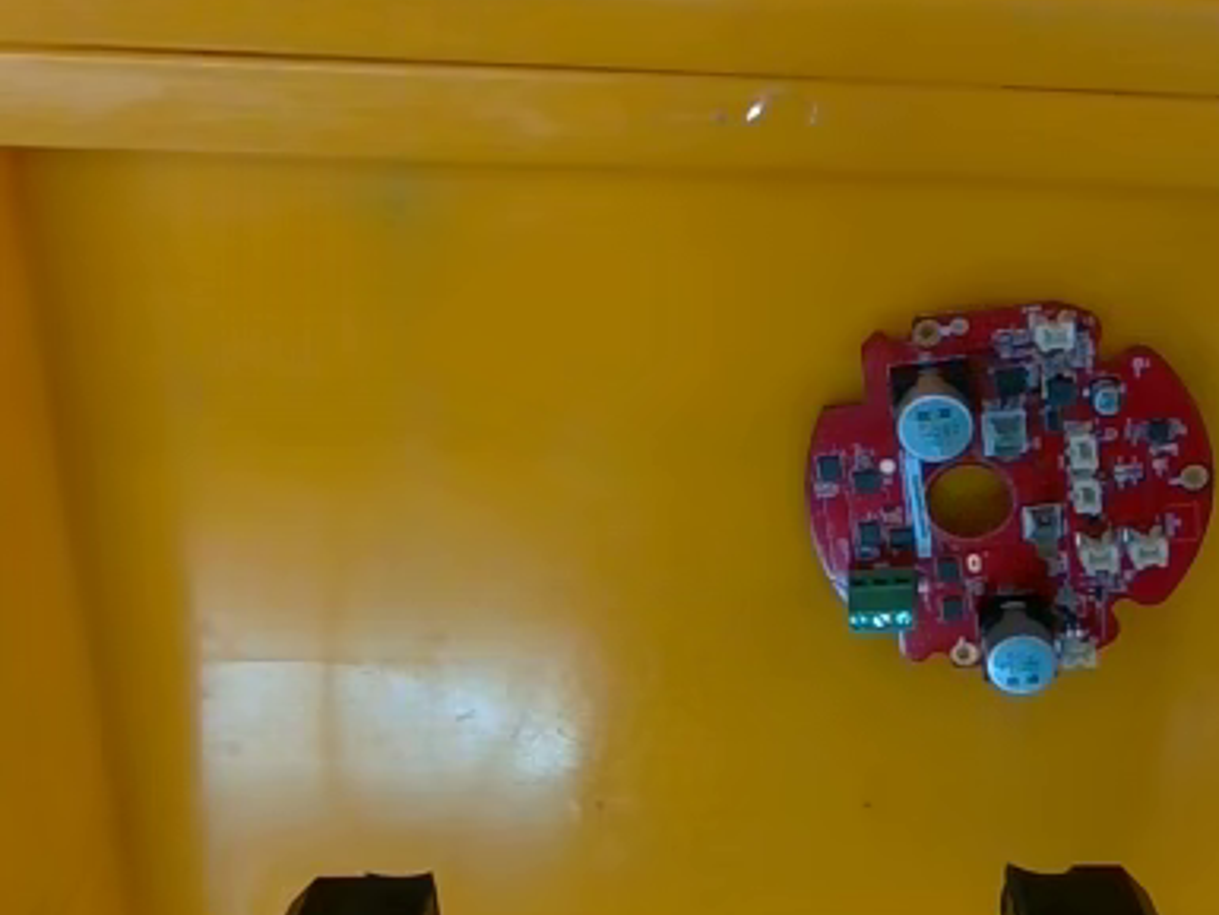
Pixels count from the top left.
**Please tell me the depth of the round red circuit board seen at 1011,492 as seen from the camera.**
11.1 in

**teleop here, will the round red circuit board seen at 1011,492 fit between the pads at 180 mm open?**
yes

